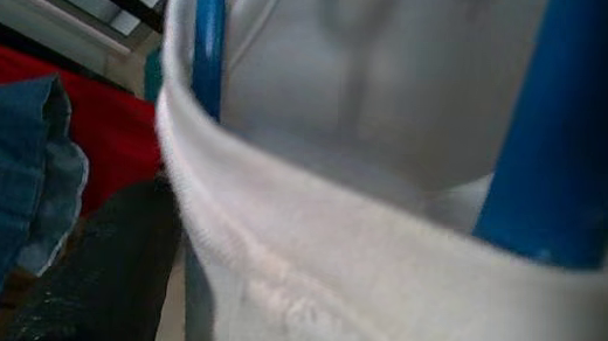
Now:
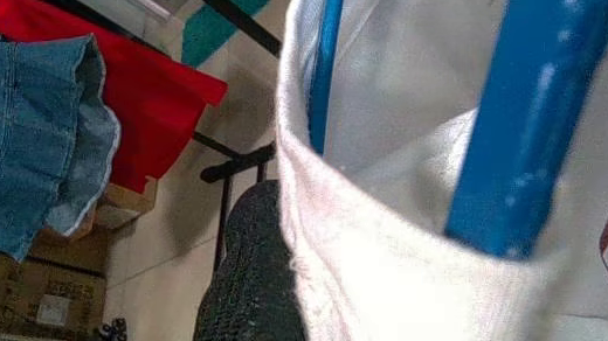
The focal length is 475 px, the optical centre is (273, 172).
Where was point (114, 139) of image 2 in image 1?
[82, 174]
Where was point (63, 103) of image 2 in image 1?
[30, 142]
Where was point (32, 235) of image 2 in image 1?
[3, 277]
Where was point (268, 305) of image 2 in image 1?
moved
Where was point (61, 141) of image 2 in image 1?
[29, 180]
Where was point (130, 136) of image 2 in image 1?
[98, 170]
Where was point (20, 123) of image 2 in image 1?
out of view
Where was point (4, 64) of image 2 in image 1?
out of view
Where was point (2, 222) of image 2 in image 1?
out of view
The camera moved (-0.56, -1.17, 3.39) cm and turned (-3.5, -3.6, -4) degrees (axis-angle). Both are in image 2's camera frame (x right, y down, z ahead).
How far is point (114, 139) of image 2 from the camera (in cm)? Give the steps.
In image 1: (82, 174)
Lens distortion: small
With the camera's turn undone = (82, 174) rotated by (3.5, 3.6, 4) degrees = (117, 133)
Disparity in y = 133 - 139 = -6 px, too small to triangulate
Depth by eye ≈ 91.1 cm
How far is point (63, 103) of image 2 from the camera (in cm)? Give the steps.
In image 1: (30, 142)
Lens distortion: small
With the camera's turn undone = (30, 142) rotated by (3.5, 3.6, 4) degrees = (69, 99)
Disparity in x = 69 - 63 = 6 px, too small to triangulate
Depth by eye ≈ 84.3 cm
